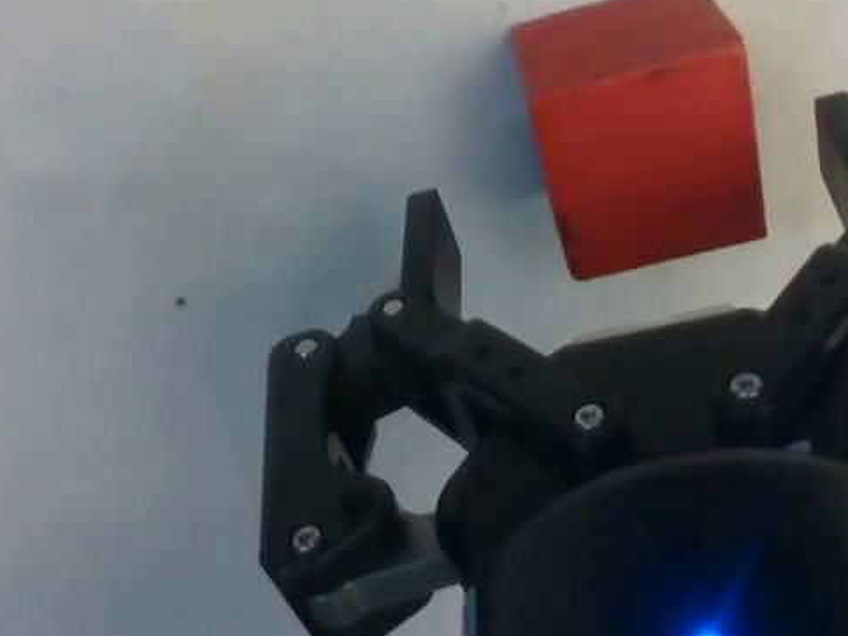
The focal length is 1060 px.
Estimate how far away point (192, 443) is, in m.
0.34
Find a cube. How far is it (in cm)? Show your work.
Location: (634, 78)
Edge pixels: (539, 153), (750, 102)
Size in the image = √((750 - 539)² + (153 - 102)²) = 217 px
Physical size ≈ 4.7 cm
Depth = focal length · physical size / size in the image = 1060 · 4.7 / 217 = 23.0 cm
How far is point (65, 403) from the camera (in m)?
0.33
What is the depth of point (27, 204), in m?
0.29
